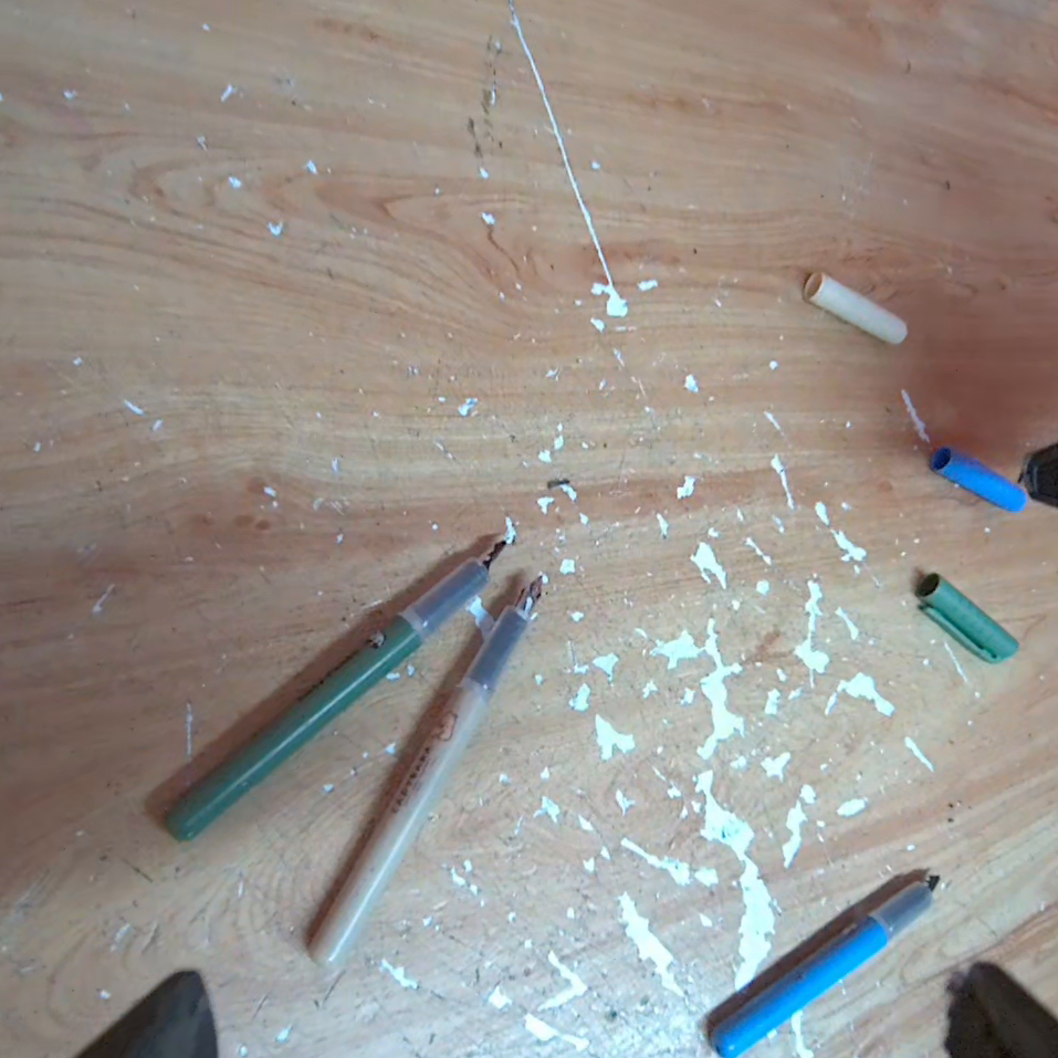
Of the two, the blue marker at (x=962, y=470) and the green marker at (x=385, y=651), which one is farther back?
blue marker

